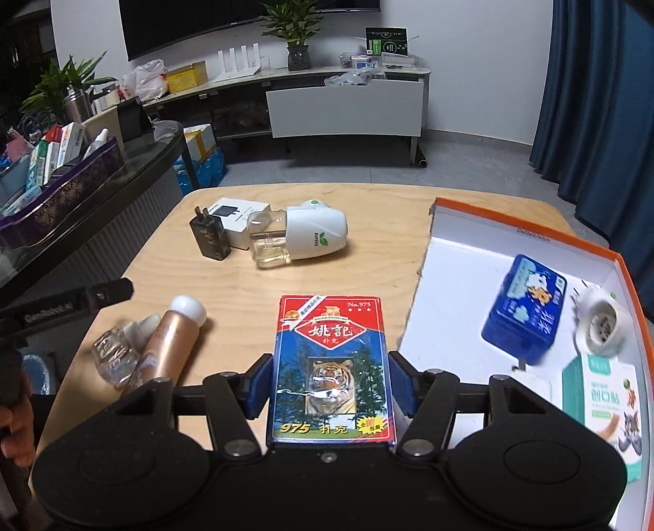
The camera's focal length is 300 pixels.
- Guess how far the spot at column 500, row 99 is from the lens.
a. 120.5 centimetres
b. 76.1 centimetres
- a
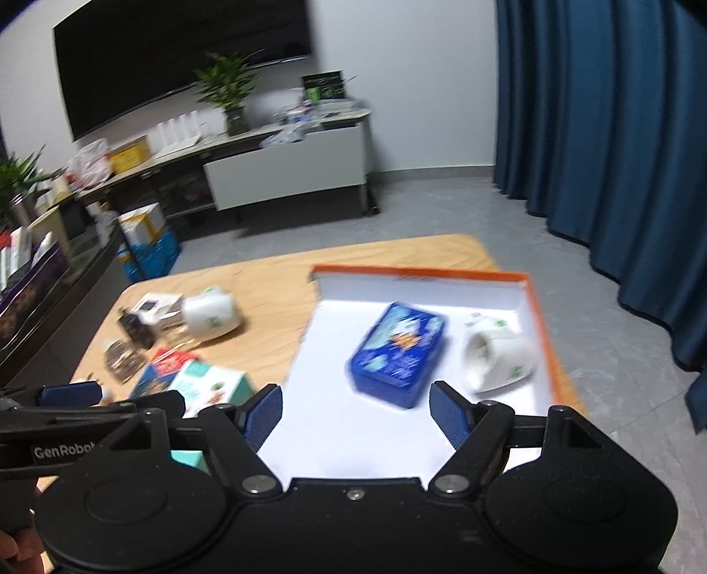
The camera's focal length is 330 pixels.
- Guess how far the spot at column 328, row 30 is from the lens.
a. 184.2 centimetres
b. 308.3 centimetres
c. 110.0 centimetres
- c
